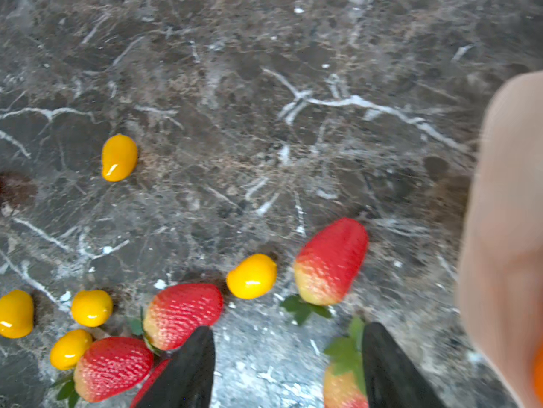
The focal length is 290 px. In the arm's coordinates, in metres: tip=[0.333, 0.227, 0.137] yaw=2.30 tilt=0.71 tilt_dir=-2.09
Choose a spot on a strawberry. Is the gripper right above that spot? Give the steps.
Strawberry: pixel (343, 404)
Where the gripper would land: (325, 290)
Gap right in the picture ≈ 0.008 m
Gap up in the picture ≈ -0.060 m
Picture right, in the arm's axes = (cos(yaw), sin(yaw)) = (cos(2.30), sin(2.30)) = (-0.666, 0.746)
Picture up, in the arm's axes = (-sin(yaw), cos(yaw)) = (-0.746, -0.666)
Move = gap right × picture right + gap up × picture up = 0.008 × (-0.666, 0.746) + (-0.060) × (-0.746, -0.666) = (0.039, 0.046) m
Goal = tip + move = (0.333, 0.227) + (0.039, 0.046) = (0.372, 0.273) m
Length of the move = √(0.039² + 0.046²) = 0.060 m
Lined up (within 0.02 m)? 0.060 ≥ 0.02, so no
